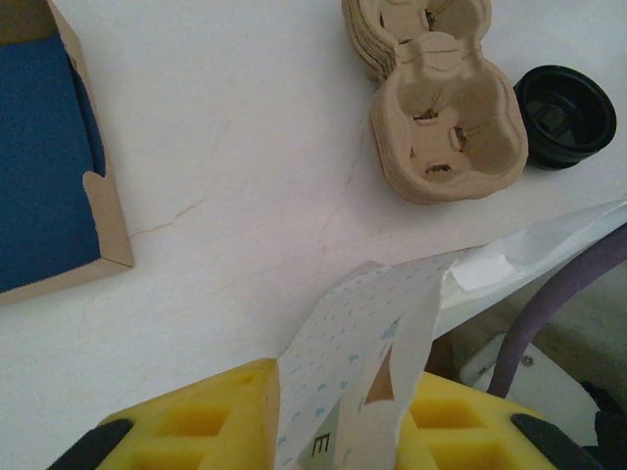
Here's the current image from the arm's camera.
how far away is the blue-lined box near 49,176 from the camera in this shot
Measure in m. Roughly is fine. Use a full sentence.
The depth of the blue-lined box near 49,176 is 0.29 m.
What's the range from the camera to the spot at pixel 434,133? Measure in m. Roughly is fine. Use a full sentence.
The spot at pixel 434,133 lies at roughly 0.32 m from the camera.
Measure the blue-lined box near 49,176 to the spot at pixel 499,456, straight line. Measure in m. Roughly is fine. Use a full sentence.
The direct distance between the blue-lined box near 49,176 and the spot at pixel 499,456 works out to 0.34 m.
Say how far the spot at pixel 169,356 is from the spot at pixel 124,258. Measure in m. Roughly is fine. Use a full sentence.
The direct distance between the spot at pixel 169,356 and the spot at pixel 124,258 works out to 0.08 m.
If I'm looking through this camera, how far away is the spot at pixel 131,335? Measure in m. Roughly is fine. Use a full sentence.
Looking through the camera, the spot at pixel 131,335 is about 0.29 m away.
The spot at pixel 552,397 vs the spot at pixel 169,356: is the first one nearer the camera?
Yes.
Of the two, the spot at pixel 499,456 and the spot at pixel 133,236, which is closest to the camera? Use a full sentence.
For the spot at pixel 499,456 versus the spot at pixel 133,236, closer to the camera is the spot at pixel 499,456.
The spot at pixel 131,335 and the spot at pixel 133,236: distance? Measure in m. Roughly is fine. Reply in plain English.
Straight-line distance, the spot at pixel 131,335 to the spot at pixel 133,236: 0.08 m.
